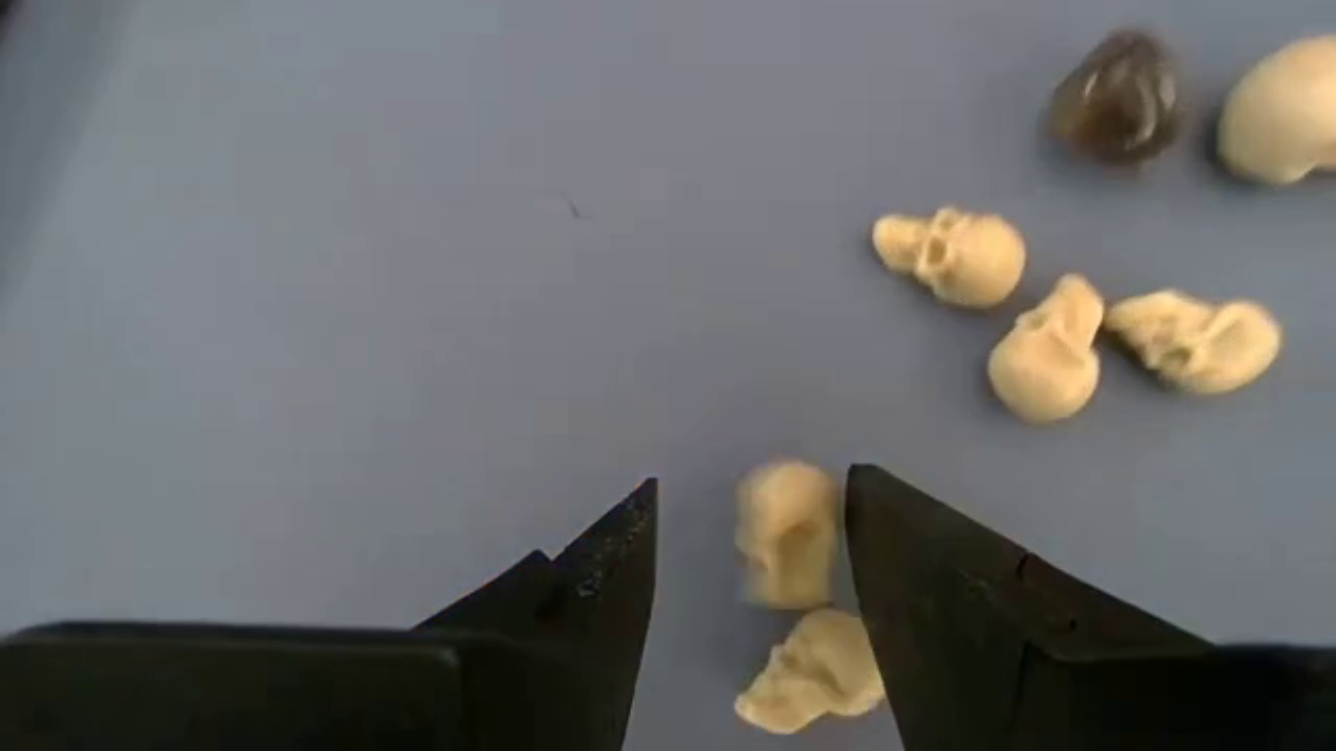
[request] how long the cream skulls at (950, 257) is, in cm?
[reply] It's 2.5 cm long.
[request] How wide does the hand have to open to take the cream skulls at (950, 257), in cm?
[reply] 1.5 cm wide.
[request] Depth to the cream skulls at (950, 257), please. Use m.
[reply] The depth is 0.112 m.
